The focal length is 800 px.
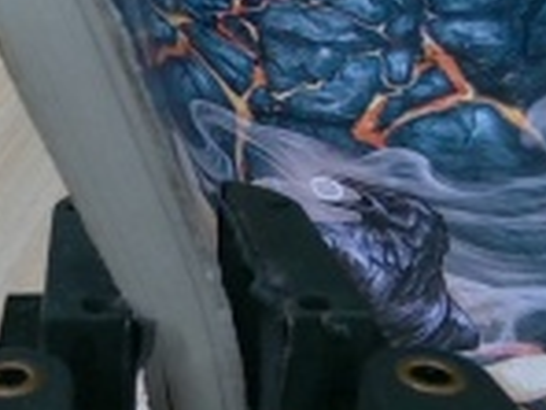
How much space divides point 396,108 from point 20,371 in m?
0.152

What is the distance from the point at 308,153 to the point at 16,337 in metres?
0.123

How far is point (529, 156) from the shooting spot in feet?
0.648

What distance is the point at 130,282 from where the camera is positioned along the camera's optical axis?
77 millimetres

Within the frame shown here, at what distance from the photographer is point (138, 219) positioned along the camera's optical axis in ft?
0.244

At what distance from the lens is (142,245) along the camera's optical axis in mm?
75

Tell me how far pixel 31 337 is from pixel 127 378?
1.3 centimetres

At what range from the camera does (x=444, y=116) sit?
206 mm

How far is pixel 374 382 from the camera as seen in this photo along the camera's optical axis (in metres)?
0.074

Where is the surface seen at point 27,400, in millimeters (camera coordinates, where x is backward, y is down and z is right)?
(-66, 17, -21)

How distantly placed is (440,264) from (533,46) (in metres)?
0.077

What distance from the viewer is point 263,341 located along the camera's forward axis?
0.082 m

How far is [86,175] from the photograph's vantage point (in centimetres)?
7.2

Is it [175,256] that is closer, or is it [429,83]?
[175,256]

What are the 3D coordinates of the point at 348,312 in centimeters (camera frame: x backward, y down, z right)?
(-7.9, 1.0, 0.7)

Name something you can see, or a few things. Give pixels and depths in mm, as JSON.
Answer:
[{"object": "glossy magazine cover", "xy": [470, 120], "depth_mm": 205}]

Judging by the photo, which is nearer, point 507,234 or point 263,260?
point 263,260
